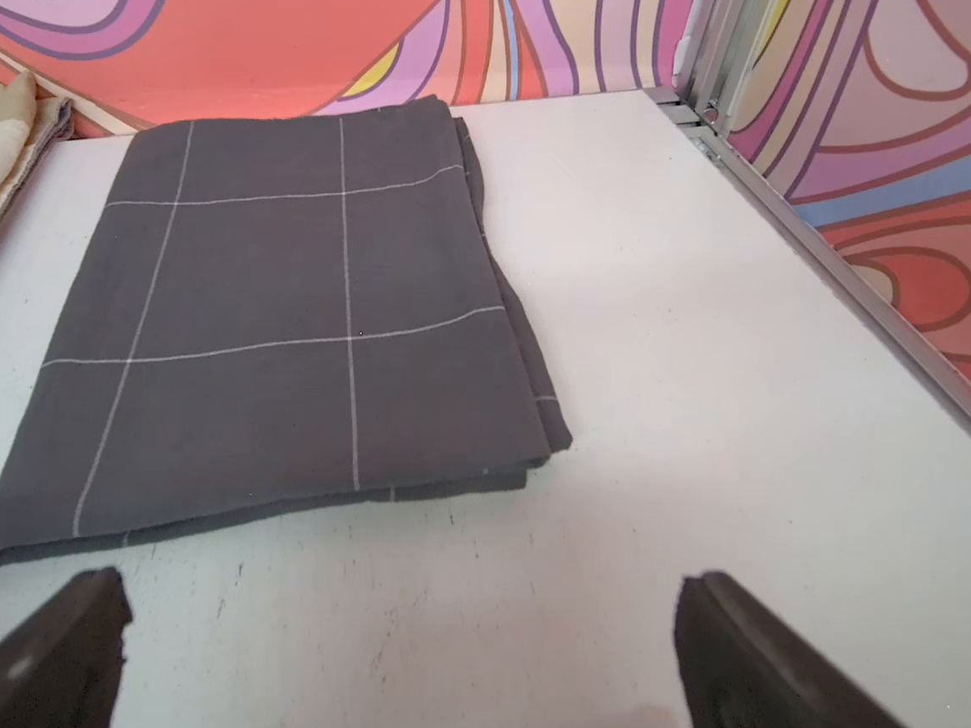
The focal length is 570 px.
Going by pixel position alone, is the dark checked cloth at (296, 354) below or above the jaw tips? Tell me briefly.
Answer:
The dark checked cloth at (296, 354) appears above the jaw tips in the image.
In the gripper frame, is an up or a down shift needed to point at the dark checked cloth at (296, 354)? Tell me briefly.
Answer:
The gripper should go down.
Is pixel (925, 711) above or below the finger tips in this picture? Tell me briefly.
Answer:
In the picture, pixel (925, 711) is below the finger tips.
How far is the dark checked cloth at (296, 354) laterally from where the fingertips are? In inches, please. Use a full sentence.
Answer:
Laterally, the dark checked cloth lies away from the gripper tips by 2.0 in left.
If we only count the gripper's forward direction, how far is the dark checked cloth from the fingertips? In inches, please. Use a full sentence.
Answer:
The gripper's remaining advance to be level with the dark checked cloth is 5.1 in.
